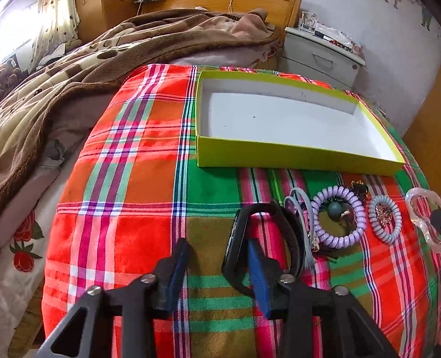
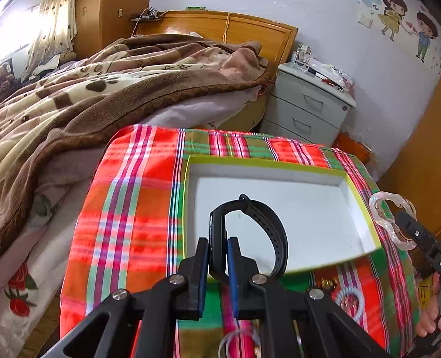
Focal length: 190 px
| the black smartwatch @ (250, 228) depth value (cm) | 21.4 |
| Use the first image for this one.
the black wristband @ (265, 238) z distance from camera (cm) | 12.9 |
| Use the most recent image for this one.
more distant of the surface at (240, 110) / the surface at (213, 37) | surface at (213, 37) |
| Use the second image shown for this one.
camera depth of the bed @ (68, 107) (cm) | 36.1 |
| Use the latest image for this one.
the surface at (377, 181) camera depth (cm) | 111.2 |
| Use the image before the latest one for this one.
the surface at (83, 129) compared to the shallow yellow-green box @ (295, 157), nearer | shallow yellow-green box @ (295, 157) |
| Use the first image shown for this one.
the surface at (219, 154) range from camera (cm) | 15.1 |
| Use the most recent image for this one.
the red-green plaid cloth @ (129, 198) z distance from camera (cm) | 21.0 |
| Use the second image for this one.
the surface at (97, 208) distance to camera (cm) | 19.2 |
